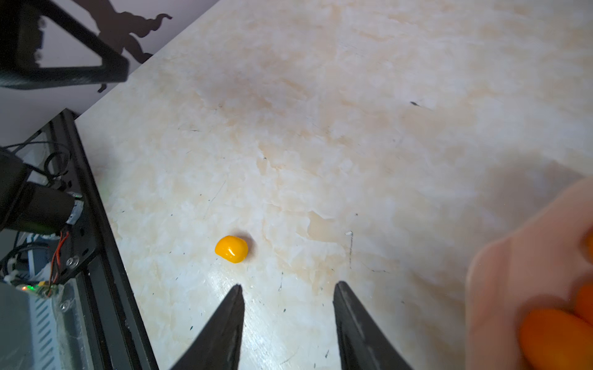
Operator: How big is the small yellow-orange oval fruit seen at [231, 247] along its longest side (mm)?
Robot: Around 36 mm.
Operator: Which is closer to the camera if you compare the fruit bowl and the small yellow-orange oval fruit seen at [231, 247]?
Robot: The fruit bowl.
